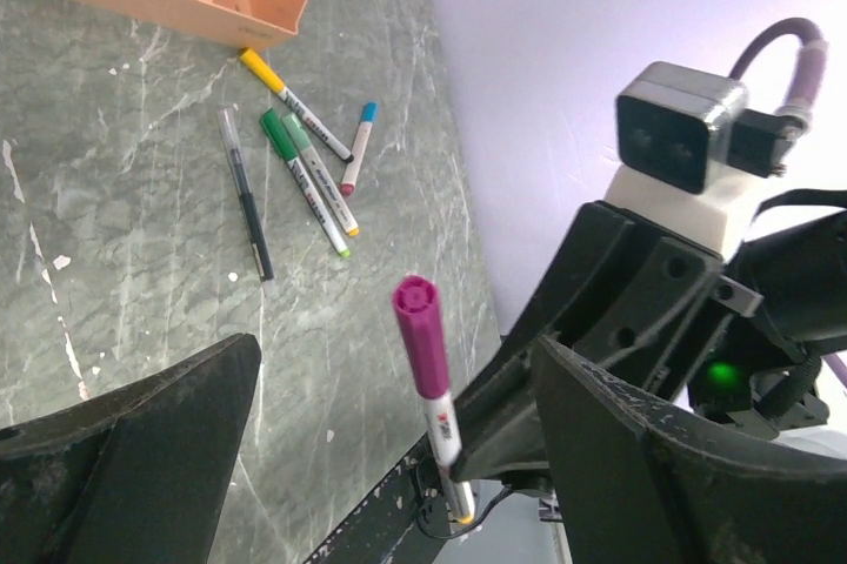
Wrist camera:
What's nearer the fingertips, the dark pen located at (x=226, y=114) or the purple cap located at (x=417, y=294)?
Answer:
the purple cap
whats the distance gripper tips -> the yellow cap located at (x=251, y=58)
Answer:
approximately 33.1 cm
